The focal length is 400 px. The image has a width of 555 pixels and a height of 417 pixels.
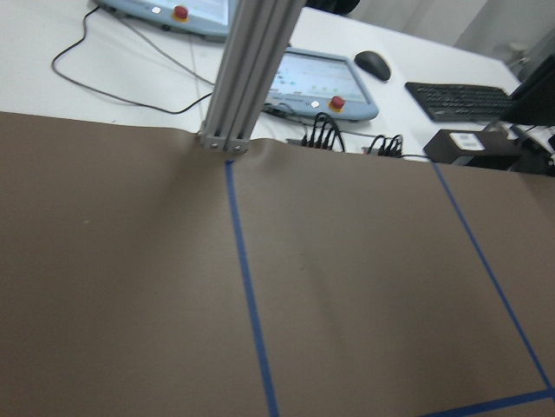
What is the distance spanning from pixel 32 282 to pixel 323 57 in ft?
2.465

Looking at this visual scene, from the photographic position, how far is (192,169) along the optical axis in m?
0.519

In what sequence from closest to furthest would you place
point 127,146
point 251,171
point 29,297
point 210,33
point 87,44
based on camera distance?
point 29,297 → point 127,146 → point 251,171 → point 87,44 → point 210,33

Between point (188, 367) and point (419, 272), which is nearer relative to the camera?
point (188, 367)

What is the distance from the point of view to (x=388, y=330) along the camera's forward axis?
1.614 feet

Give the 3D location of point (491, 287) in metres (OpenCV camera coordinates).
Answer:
(0.315, 0.114, 0.592)

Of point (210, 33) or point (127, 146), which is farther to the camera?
point (210, 33)

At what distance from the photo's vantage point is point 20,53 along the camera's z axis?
0.661 meters

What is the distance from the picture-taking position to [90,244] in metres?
0.422

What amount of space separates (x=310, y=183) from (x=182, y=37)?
0.472m

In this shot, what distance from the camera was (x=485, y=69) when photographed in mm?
1248

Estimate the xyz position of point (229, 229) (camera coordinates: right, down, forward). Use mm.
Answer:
(-59, 24, 490)

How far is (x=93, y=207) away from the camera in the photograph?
44.6 cm

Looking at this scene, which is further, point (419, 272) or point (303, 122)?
point (303, 122)

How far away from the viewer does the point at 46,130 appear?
47.6 centimetres

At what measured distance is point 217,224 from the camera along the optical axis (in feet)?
1.602

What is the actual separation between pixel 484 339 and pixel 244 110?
43.8 cm

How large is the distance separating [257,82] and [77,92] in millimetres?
355

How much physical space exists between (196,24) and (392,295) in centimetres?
64.8

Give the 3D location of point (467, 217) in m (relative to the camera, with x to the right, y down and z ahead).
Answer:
(0.312, 0.012, 0.660)

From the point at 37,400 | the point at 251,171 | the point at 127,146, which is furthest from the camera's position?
the point at 251,171

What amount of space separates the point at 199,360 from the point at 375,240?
0.291 meters

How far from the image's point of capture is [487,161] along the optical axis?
86.1 centimetres
